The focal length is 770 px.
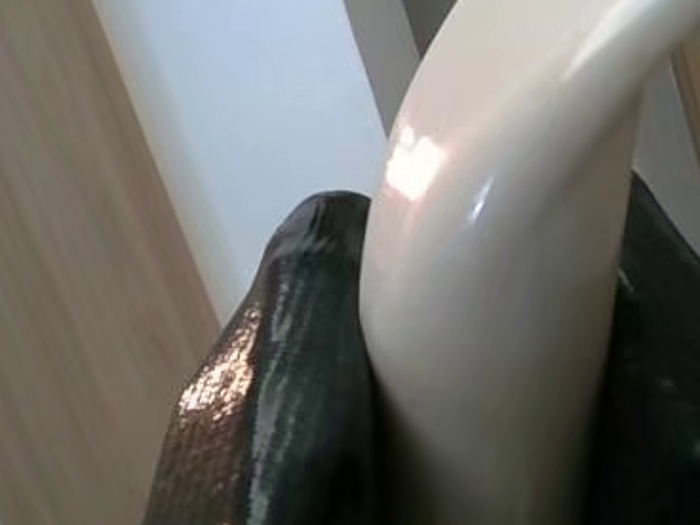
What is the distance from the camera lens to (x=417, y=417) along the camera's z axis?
0.211 ft

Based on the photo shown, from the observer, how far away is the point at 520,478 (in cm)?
6.5

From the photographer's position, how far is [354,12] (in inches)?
36.78

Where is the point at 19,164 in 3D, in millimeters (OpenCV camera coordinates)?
(-440, -133, 1029)

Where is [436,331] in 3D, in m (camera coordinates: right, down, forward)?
(0.007, 0.005, 0.061)

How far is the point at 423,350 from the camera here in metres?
0.06

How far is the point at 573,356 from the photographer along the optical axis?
59 mm

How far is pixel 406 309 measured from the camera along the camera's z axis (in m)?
0.06

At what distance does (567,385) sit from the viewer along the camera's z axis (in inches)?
2.40

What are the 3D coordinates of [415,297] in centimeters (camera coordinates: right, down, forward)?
(0.5, 0.3, 6.1)

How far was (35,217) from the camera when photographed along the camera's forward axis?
1039 millimetres

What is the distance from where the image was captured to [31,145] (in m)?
1.05
